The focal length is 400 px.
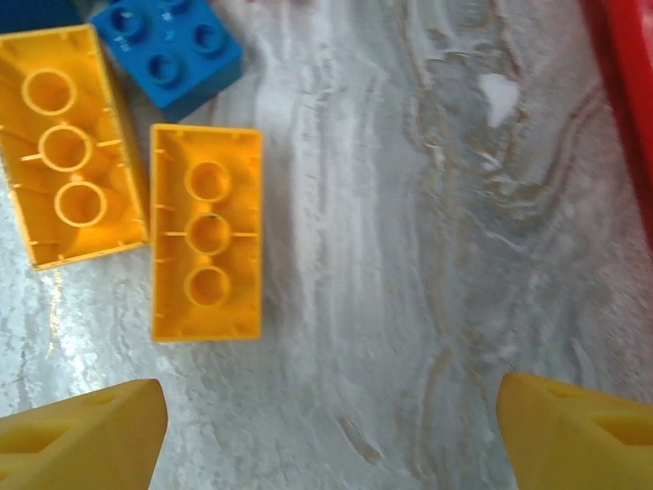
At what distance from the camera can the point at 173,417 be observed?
139mm

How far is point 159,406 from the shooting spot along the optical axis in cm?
9.2

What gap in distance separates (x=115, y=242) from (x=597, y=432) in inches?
4.92

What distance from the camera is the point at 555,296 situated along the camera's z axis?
169mm

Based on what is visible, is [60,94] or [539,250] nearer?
[60,94]

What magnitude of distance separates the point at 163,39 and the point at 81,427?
104mm

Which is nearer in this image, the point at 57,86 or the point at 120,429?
the point at 120,429

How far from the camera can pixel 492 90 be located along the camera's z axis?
0.161m

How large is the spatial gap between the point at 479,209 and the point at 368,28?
83 mm

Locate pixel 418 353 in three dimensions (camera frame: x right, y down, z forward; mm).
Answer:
(36, 43, 157)

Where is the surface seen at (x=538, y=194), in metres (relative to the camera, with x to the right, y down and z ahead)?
(0.088, -0.021, 0.166)

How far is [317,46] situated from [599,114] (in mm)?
126

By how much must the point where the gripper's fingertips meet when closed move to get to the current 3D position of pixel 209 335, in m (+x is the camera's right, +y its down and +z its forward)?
(-0.036, -0.008, 0.026)

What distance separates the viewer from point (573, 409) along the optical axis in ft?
0.233

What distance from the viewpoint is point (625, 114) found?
17.4cm

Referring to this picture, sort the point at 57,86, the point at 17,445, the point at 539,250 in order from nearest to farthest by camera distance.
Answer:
the point at 17,445 → the point at 57,86 → the point at 539,250

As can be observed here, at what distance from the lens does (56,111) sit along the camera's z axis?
10.9 cm

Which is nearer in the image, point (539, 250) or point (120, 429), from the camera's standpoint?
point (120, 429)

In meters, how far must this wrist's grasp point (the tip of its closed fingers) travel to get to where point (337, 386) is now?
0.060

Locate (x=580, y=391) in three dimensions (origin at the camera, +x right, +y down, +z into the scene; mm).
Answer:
(51, 29, 79)

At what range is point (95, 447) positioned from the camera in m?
0.068

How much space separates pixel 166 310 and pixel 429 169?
0.353ft

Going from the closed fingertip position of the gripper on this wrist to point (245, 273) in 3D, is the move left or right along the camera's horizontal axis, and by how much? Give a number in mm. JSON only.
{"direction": "left", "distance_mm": 27}

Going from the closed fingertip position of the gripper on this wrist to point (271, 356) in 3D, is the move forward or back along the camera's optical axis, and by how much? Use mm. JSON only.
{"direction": "forward", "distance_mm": 52}

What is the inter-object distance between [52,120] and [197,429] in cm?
11.0

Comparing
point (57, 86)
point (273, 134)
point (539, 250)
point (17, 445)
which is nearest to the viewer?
point (17, 445)

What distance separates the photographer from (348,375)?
152 mm
